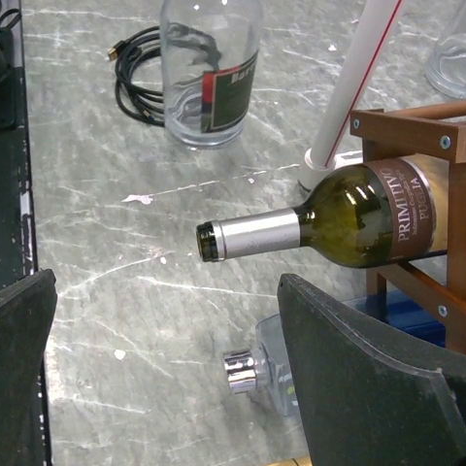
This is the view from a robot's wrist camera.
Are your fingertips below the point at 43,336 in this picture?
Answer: no
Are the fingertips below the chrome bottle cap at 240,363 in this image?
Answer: no
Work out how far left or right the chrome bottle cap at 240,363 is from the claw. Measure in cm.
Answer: right: 5.1
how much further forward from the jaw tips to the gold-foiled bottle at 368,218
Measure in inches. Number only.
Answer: 3.9
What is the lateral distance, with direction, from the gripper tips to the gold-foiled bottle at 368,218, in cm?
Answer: right: 12.7
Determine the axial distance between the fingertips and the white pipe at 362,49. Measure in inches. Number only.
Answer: 8.8
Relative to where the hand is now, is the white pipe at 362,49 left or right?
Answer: right
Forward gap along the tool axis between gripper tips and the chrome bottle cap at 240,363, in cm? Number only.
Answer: 4.9
